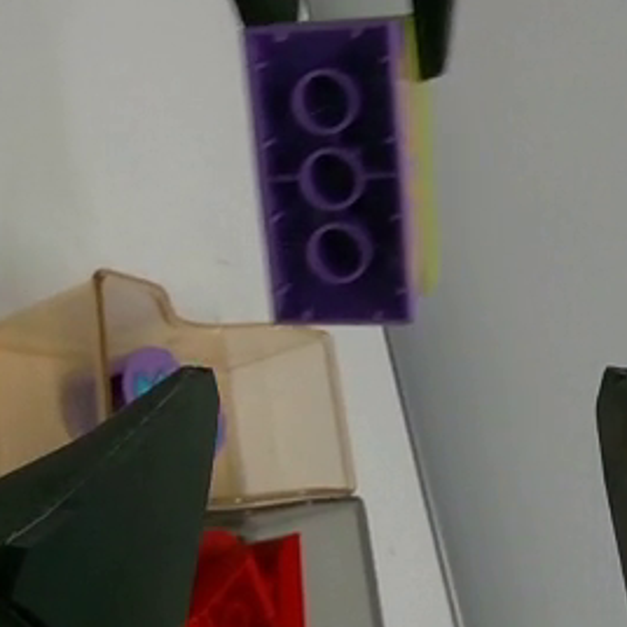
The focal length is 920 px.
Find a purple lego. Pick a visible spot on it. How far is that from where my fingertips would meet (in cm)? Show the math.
Where the fingertips would meet: pixel (404, 391), depth ≈ 14.9 cm
Purple lego: pixel (324, 80), depth ≈ 18.8 cm
Forward = object depth − fingertip depth = 18.8 − 14.9 = 3.9 cm
Right of the fingertips ≈ -1.7 cm
Down from the fingertips ≈ -5.8 cm
Total distance = √(forward² + right² + down²) = √(3.9² + (-1.7)² + (-5.8)²) = 7.2 cm
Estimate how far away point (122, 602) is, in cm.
10.1
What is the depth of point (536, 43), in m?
0.689
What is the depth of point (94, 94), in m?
0.454
